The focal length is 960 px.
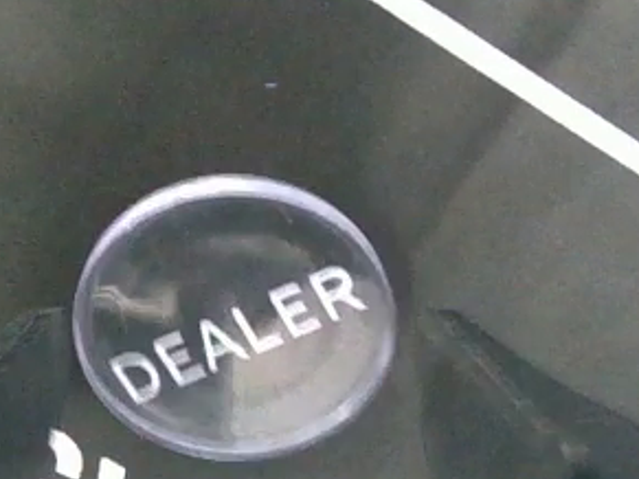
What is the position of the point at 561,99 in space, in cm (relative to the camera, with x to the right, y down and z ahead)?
(3.8, -2.2, 15.3)

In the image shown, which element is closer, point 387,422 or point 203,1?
point 203,1

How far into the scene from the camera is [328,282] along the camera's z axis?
156mm

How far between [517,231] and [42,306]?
80 mm

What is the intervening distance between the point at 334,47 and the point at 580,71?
0.039m

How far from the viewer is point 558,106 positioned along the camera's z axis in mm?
153

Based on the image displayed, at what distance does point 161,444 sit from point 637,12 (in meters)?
0.107

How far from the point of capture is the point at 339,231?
6.10 inches

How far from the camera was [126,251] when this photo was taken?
153 millimetres

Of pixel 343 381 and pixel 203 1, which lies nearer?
pixel 203 1

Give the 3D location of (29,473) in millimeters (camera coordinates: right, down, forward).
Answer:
(-42, 34, 136)

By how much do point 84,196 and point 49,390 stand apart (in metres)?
0.031

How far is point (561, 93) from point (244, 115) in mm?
50

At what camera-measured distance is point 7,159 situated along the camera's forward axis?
0.148 m

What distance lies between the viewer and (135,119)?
147mm

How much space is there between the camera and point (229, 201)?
0.151 m

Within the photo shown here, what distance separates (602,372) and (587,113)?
0.048m

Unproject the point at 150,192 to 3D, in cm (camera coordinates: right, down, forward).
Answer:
(-2.7, -0.8, 15.2)

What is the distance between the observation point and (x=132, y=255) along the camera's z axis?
0.500 feet

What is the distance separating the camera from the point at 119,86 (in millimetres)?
145
